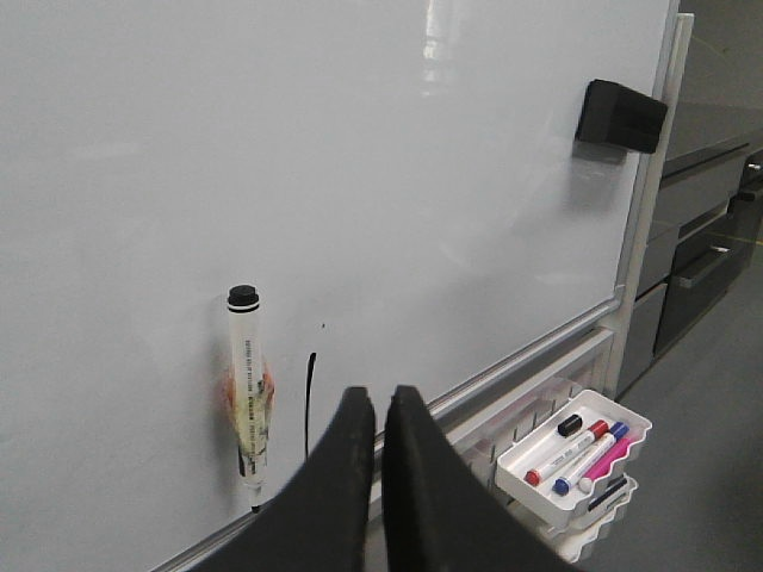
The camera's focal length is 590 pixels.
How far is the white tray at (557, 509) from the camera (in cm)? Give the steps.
True size ~ 9.1 cm
Opposite edges: (542, 424), (606, 484)
Apparent size = sqrt((606 - 542)**2 + (484 - 424)**2) = 88 px
Depth = focal length * true size / apparent size = 590 * 9.1 / 88 = 61.0 cm
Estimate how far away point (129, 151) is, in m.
0.248
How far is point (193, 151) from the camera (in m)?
0.268
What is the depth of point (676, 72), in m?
0.596
